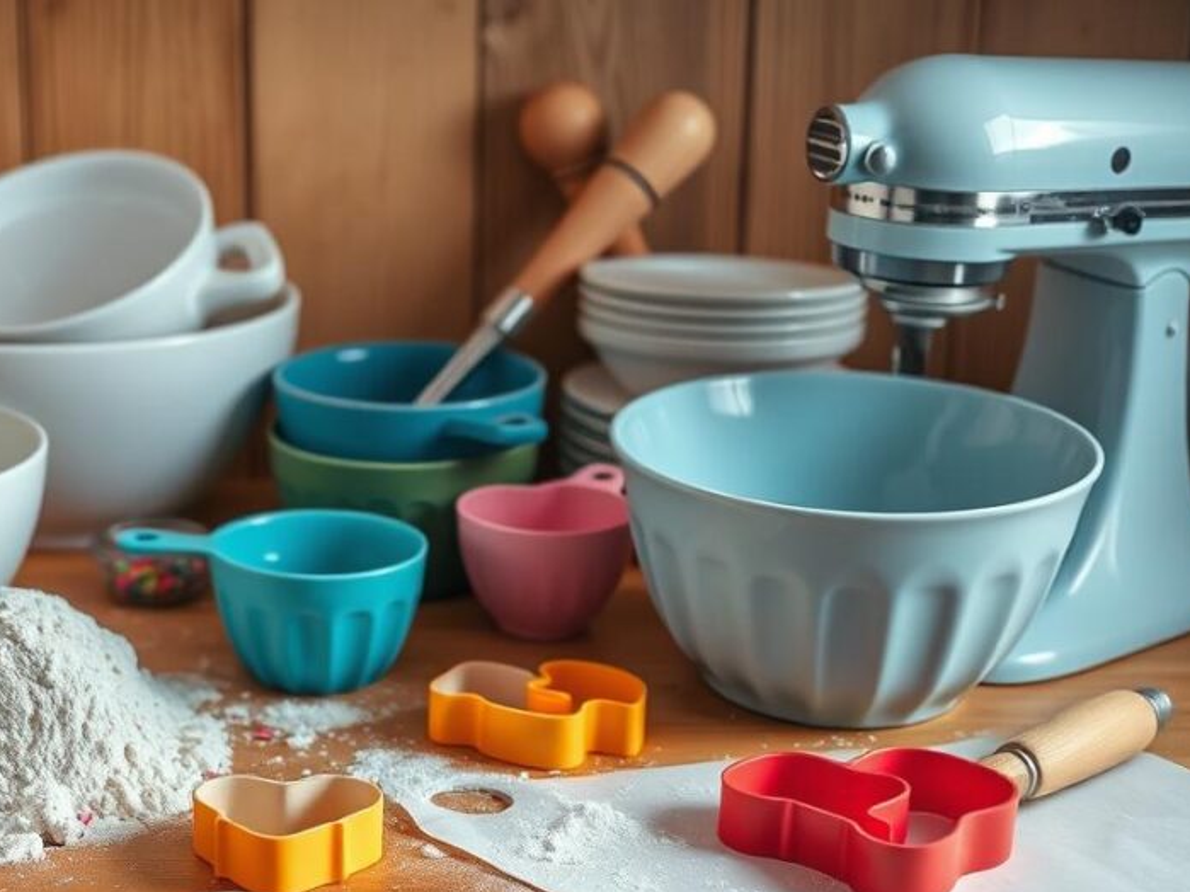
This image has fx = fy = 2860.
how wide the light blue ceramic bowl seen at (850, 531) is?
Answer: approx. 0.19 meters
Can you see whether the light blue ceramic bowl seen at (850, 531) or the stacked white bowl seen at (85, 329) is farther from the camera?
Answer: the stacked white bowl
